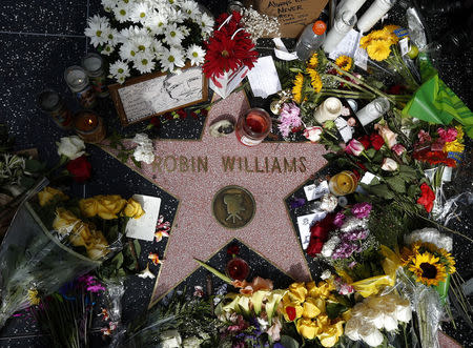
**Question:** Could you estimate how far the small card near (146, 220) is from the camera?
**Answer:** 162.5 centimetres

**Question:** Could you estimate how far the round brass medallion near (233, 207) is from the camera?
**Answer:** 167.1 centimetres

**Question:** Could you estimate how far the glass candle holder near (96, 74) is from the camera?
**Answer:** 150.4 centimetres

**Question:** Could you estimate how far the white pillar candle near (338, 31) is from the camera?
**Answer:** 166.6 centimetres

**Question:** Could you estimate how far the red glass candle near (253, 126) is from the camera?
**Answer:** 165.1 centimetres

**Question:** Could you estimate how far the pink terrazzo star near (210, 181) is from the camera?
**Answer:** 167.3 centimetres

